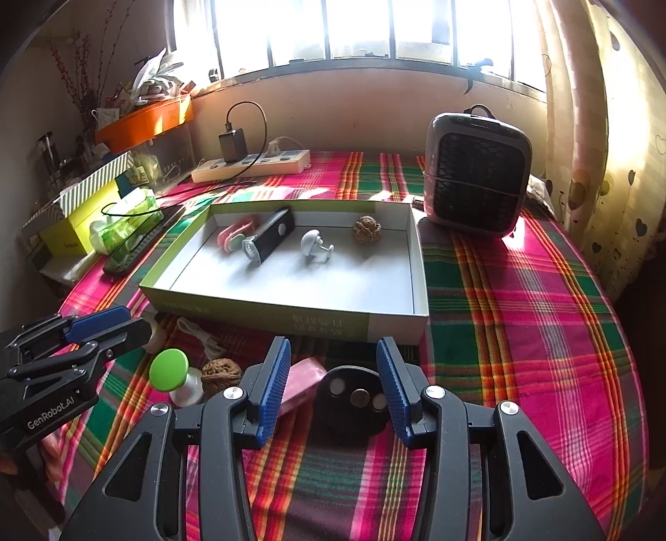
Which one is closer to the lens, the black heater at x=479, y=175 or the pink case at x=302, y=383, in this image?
The pink case.
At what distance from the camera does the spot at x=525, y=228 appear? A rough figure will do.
28 cm.
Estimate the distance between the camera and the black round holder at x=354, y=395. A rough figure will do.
13 cm.
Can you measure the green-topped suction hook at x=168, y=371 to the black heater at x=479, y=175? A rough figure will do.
31 cm.
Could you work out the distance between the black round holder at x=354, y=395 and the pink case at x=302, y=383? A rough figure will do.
3 cm.
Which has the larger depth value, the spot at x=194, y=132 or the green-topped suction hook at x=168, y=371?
The spot at x=194, y=132.
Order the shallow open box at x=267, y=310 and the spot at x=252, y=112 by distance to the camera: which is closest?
The shallow open box at x=267, y=310.
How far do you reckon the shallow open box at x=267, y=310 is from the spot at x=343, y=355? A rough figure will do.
6 cm.
